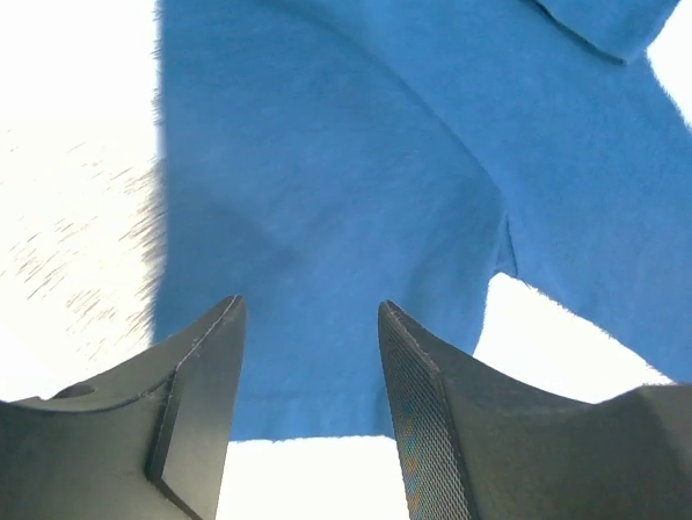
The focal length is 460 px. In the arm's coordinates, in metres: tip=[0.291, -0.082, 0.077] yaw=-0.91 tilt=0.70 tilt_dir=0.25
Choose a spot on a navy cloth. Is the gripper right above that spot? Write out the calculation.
Navy cloth: pixel (402, 137)
Going straight down, the gripper lands at: (266, 264)
Offset right in the image ≈ 0.062 m
Offset up in the image ≈ 0.056 m
Image right, in the arm's axes = (cos(yaw), sin(yaw)) = (cos(-0.91), sin(-0.91)) = (0.614, -0.790)
Image up, in the arm's axes = (-sin(yaw), cos(yaw)) = (0.790, 0.614)
Move = offset right × image right + offset up × image up = 0.062 × (0.614, -0.790) + 0.056 × (0.790, 0.614) = (0.082, -0.015) m
Goal = tip + move = (0.291, -0.082) + (0.082, -0.015) = (0.373, -0.097) m
Length of the move = √(0.082² + (-0.015)²) = 0.083 m
Lined up (within 0.02 m)? 0.083 ≥ 0.02, so no
